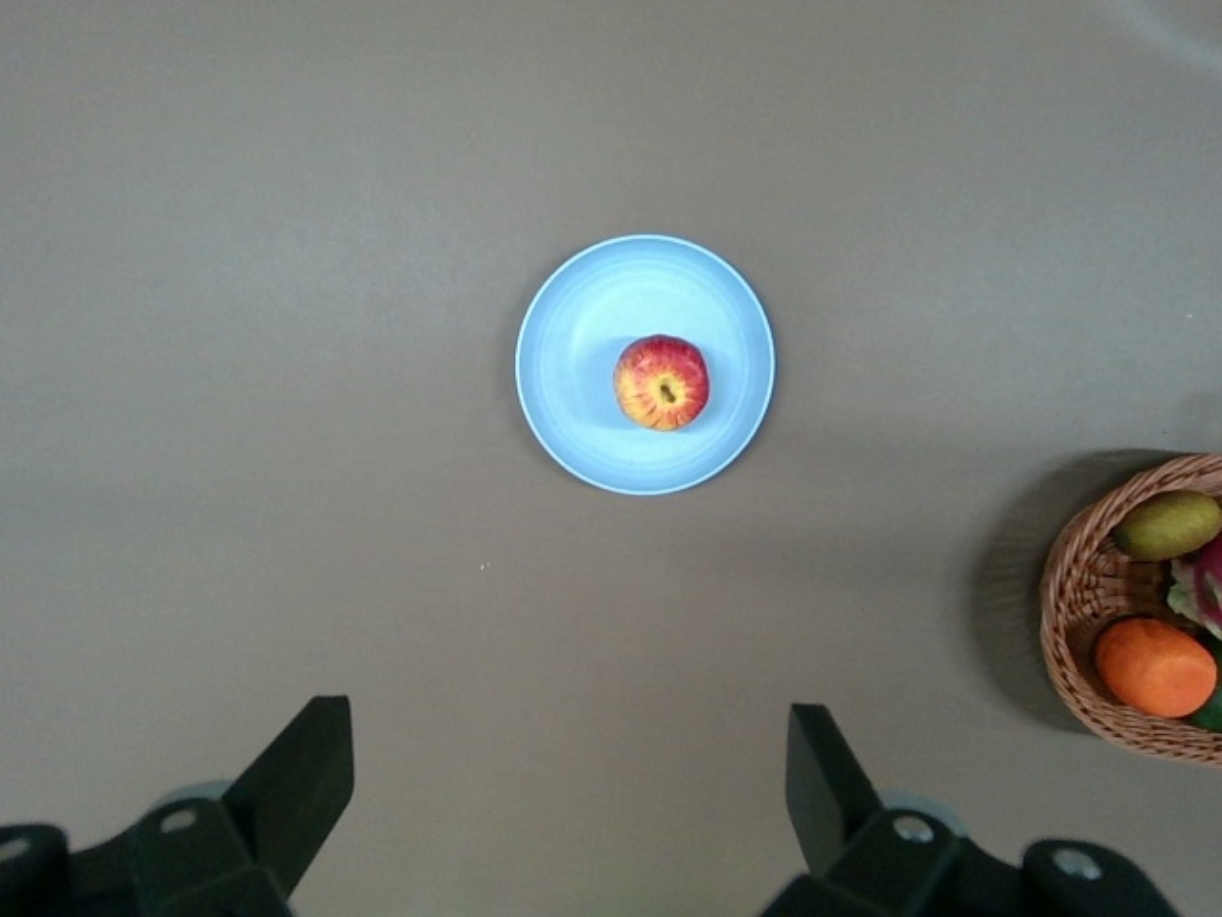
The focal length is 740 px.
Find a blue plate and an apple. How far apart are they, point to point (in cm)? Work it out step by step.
Blue plate: pixel (631, 287), depth: about 57.6 cm
Apple: pixel (659, 381), depth: about 53.2 cm
Gap across the image: about 8.1 cm
Depth gap = 57.6 - 53.2 = 4.4 cm
Straight-line distance = sqrt(gap across the image^2 + depth gap^2) = sqrt(8.1^2 + 4.4^2) = 9.2 cm
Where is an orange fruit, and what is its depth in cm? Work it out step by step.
Pixel: (1156, 669)
Opposite edges: (1134, 707), (1174, 627)
Apparent size = sqrt((1174 - 1134)^2 + (707 - 627)^2) = 89 px
Real size: about 6.9 cm
Distance = focal length * real size / apparent size = 740 * 6.9 / 89 = 57.4 cm
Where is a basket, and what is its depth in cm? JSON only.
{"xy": [1093, 587], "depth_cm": 60.1}
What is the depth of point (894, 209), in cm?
57.3
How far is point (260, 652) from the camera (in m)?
0.64
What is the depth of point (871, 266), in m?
0.58
